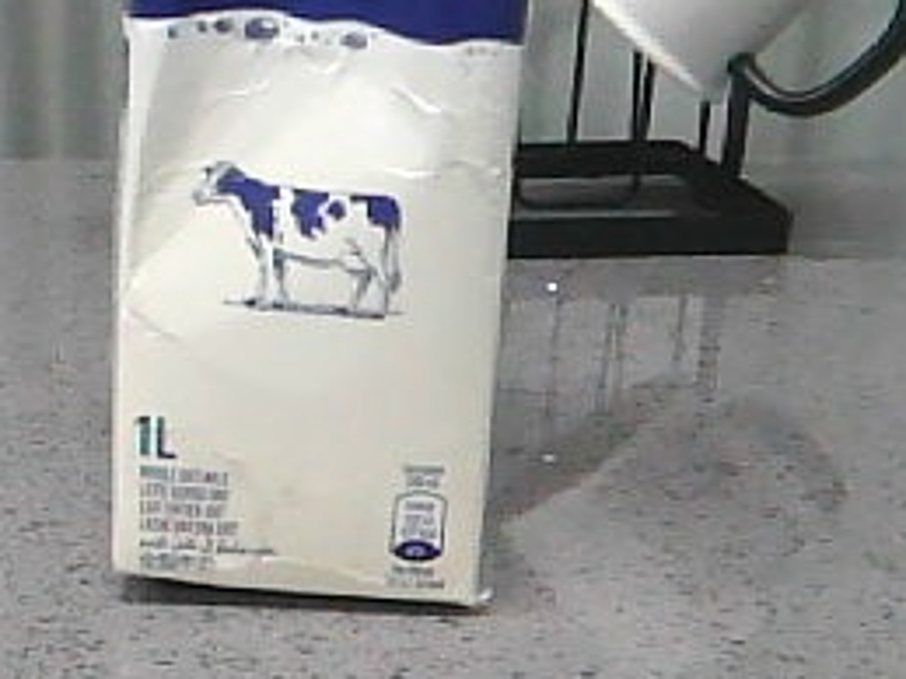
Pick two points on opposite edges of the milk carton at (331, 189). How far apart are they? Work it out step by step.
Real span ≈ 7.2 cm
Edges: (119, 172), (509, 204)
Span in the image = √((509 − 119)² + (204 − 172)²) = 391 px
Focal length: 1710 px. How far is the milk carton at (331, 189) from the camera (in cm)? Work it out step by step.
Distance = focal length × real span ÷ span in the image = 1710 × 7.2 ÷ 391 = 31.5 cm
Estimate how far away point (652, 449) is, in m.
0.432
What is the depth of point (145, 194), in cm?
32.0
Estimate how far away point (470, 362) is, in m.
0.324
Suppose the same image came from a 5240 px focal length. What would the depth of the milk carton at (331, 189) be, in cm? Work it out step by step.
Distance = focal length × real span ÷ span in the image = 5240 × 7.2 ÷ 391 = 96.5 cm
